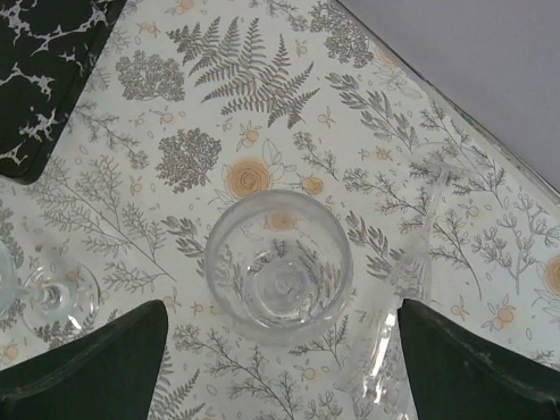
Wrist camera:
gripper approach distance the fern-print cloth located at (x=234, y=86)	12.2 in.
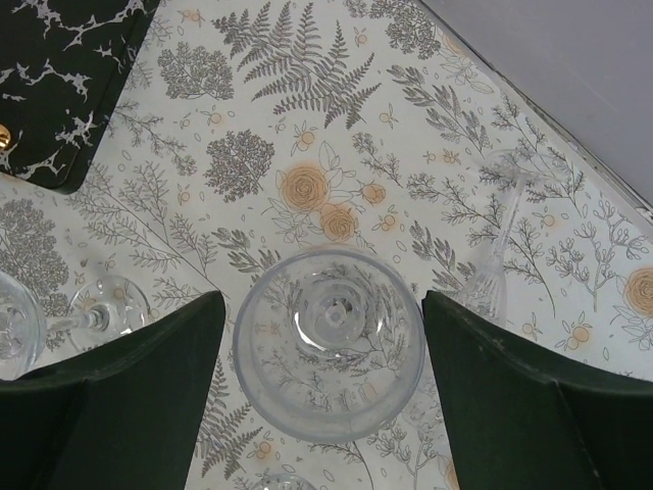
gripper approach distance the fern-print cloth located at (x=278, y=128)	8.5 in.
